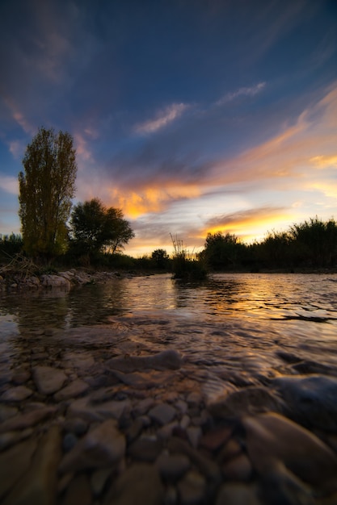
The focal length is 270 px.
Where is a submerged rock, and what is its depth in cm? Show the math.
Pixel: (147, 361)
Edges: (107, 365), (182, 359)
Apparent size = sqrt((182 - 107)^2 + (365 - 359)^2) = 75 px
Actual size: about 27.9 cm
Distance from the camera = focal length * actual size / apparent size = 270 * 27.9 / 75 = 100.4 cm
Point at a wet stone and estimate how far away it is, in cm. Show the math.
Pixel: (96, 448)
Edges: (60, 470), (122, 434)
Apparent size = sqrt((122 - 60)^2 + (470 - 434)^2) = 72 px
Actual size: about 16.0 cm
Distance from the camera = focal length * actual size / apparent size = 270 * 16.0 / 72 = 60.0 cm
